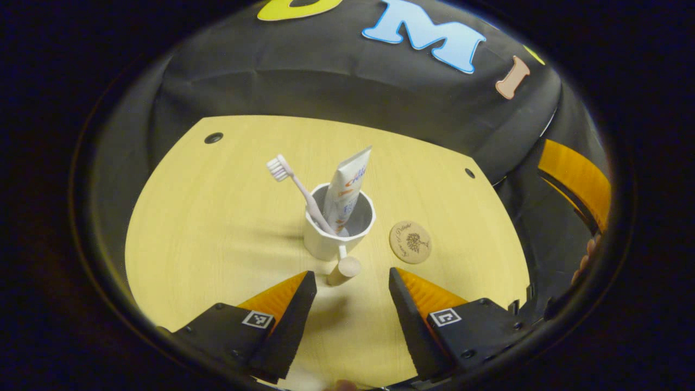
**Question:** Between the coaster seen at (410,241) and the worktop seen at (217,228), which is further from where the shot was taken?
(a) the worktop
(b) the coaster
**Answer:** (b) the coaster

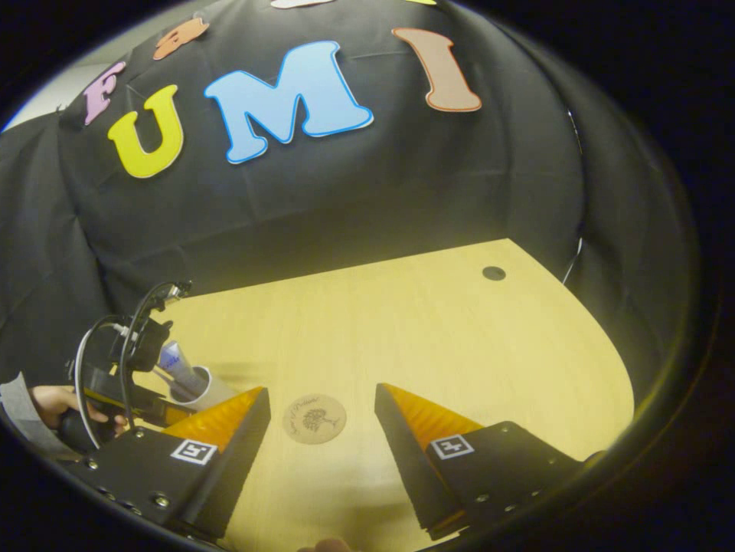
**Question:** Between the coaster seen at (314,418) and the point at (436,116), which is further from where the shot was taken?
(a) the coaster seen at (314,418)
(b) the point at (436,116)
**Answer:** (b) the point at (436,116)

